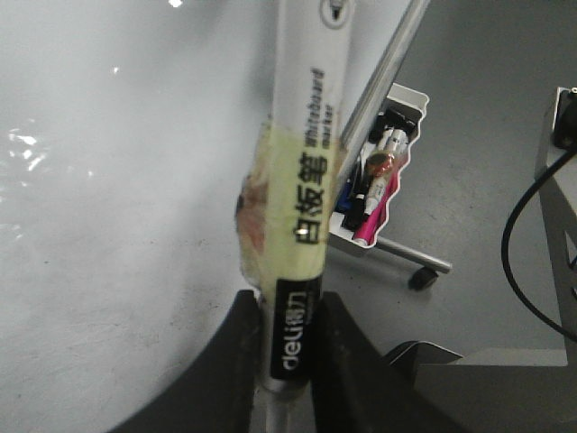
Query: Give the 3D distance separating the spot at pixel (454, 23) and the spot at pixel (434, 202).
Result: roughly 679 mm
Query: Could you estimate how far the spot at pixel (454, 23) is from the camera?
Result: roughly 1506 mm
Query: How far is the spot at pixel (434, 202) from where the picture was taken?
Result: roughly 1223 mm
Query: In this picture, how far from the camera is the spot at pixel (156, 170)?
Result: roughly 188 mm
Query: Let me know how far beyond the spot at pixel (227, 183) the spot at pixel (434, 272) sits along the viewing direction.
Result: roughly 898 mm
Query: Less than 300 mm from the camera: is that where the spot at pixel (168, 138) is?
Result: yep
